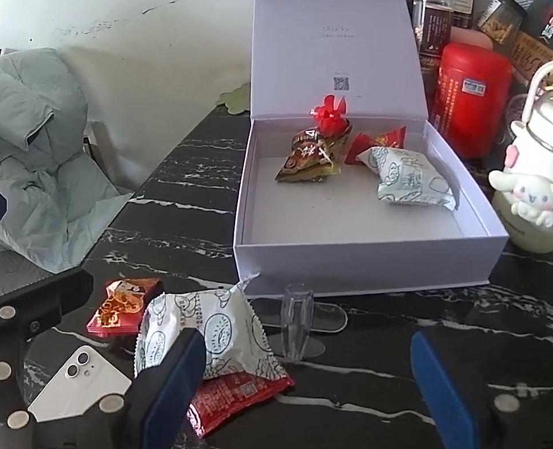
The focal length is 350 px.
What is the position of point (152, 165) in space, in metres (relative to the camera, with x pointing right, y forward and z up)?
(-0.340, 0.911, 0.161)

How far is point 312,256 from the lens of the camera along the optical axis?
0.25 m

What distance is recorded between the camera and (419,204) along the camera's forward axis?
0.35 metres

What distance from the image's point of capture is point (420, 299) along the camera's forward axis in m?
0.27

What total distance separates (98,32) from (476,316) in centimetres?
92.1

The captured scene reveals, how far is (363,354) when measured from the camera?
24.0cm

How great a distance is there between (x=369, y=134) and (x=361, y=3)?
20.9 centimetres

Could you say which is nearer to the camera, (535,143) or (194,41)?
(535,143)

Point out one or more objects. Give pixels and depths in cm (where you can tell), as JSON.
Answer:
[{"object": "small clear plastic stand", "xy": [297, 318]}, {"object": "red canister", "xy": [471, 102], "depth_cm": 38.4}]

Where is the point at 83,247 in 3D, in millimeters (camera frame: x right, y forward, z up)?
(-417, 672, -44)

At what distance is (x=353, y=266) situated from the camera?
10.29 inches

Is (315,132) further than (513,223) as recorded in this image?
Yes

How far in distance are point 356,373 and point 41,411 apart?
0.812ft

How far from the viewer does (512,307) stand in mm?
255

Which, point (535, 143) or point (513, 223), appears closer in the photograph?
point (535, 143)

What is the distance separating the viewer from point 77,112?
750 mm

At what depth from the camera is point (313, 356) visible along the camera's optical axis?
0.24 metres

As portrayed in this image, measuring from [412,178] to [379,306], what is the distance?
0.14 metres
